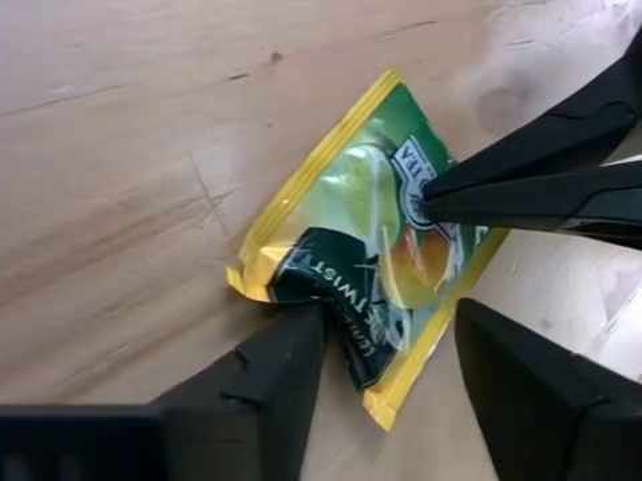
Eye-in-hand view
Distance of the surface at x=52, y=246 from the lens (centimeters)?
Answer:
7.8
Distance of the surface at x=63, y=68 from the lens (centimeters)?
Answer:
7.8
Distance of the surface at x=138, y=70 from the lens (centimeters)?
Answer:
8.3
Distance of the surface at x=500, y=374 from the lens (centimeters)?
Answer:
7.8
Distance of the surface at x=375, y=205 from the lens (centimeters)?
Answer:
10.4
